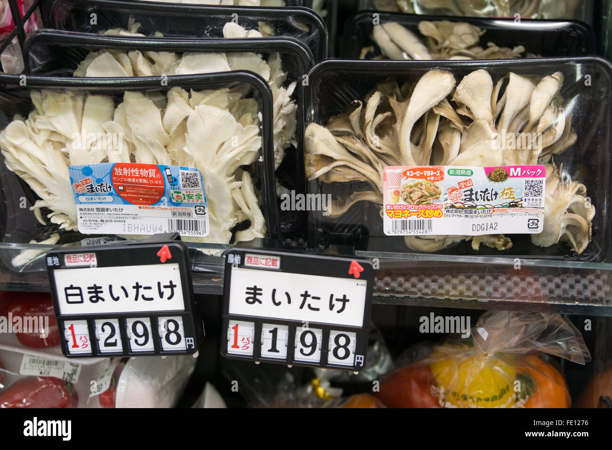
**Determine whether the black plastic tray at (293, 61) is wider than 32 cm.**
no

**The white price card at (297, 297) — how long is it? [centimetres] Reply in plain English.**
Around 8.1 cm, longest side.

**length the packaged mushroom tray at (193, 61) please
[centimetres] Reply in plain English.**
It comes to about 17.7 cm.

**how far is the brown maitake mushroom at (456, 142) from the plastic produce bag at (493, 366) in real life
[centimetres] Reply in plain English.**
19.8 cm or so.

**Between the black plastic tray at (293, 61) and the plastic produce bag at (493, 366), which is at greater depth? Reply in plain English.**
The plastic produce bag, it's more distant.

